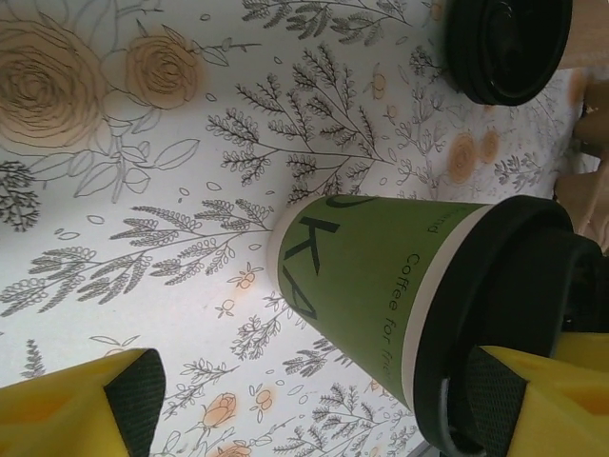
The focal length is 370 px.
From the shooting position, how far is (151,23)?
134 mm

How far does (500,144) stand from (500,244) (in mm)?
254

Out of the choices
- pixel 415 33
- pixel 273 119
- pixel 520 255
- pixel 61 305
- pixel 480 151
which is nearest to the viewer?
pixel 520 255

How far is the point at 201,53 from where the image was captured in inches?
5.80

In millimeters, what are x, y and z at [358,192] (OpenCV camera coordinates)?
(30, -21, 219)

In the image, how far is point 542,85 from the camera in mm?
252

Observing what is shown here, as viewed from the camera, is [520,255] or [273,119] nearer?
[520,255]

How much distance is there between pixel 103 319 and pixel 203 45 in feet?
0.380

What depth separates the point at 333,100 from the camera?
0.635 feet

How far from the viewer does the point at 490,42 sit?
0.790ft

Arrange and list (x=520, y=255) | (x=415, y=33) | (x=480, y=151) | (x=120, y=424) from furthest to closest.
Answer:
(x=480, y=151), (x=415, y=33), (x=520, y=255), (x=120, y=424)

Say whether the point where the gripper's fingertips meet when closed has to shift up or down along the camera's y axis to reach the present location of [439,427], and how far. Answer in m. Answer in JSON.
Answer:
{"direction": "down", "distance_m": 0.020}

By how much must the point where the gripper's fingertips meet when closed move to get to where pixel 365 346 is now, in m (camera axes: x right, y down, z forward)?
(0.018, 0.005, 0.030)

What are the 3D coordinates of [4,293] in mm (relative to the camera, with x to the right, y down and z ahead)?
(-103, 22, 124)

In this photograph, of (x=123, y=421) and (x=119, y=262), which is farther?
(x=119, y=262)

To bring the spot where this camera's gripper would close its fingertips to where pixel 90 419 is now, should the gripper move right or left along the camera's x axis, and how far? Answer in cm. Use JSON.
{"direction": "left", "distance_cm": 4.1}

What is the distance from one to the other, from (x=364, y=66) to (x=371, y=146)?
0.044m

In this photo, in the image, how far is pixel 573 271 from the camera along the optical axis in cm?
9.7

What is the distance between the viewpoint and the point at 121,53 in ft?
0.428

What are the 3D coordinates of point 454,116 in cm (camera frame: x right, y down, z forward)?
(10.4, -8.0, 26.3)

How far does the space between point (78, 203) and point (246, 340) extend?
4.05 inches

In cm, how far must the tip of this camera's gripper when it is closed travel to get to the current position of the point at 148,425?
4.2

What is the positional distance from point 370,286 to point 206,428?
128mm

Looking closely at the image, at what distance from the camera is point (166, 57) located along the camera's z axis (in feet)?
0.458

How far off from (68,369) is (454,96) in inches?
10.48

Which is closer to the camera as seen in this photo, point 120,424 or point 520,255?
point 120,424

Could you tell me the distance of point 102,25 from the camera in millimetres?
125
